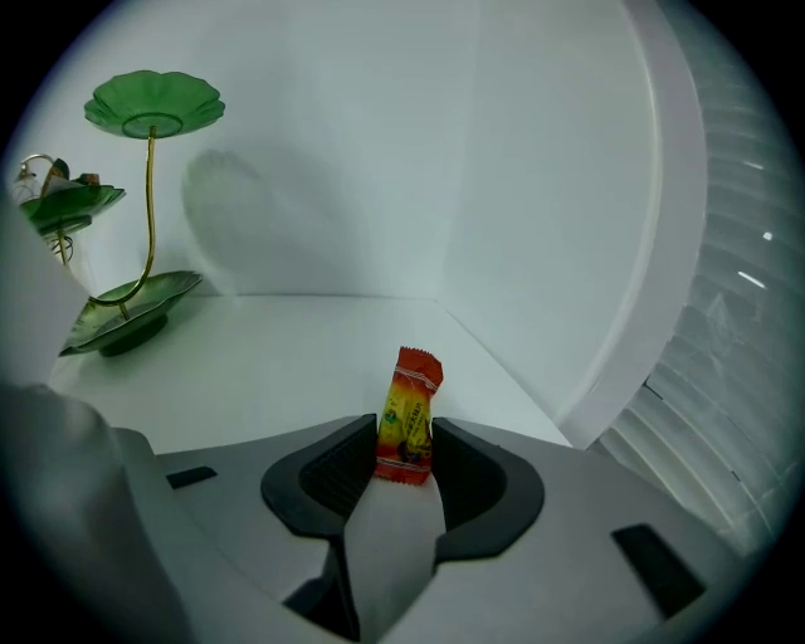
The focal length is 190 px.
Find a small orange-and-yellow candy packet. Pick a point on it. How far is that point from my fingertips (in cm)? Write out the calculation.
Where the fingertips would meet: pixel (392, 414), depth ≈ 10.7 cm
Small orange-and-yellow candy packet: pixel (409, 428), depth ≈ 10.3 cm
Forward = object depth - fingertip depth = 10.3 - 10.7 = -0.4 cm
Right of the fingertips ≈ 1.0 cm
Down from the fingertips ≈ 0.7 cm
Total distance = sqrt(forward^2 + right^2 + down^2) = sqrt((-0.4)^2 + 1.0^2 + 0.7^2) = 1.3 cm
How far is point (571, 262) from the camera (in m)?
0.141
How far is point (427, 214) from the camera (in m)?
0.292
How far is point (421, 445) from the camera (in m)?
0.099
